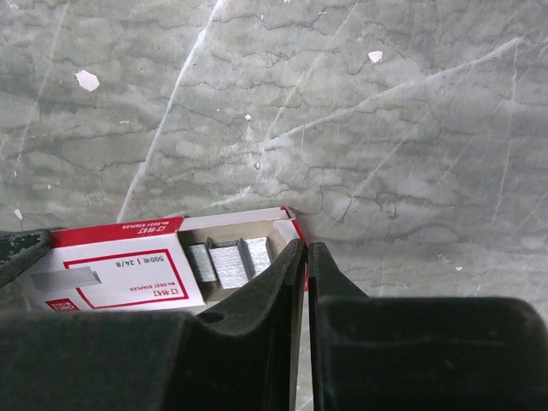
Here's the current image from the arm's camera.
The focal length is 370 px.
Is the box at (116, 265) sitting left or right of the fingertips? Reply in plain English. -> To reach the box at (116, 265), the hand has to go left.
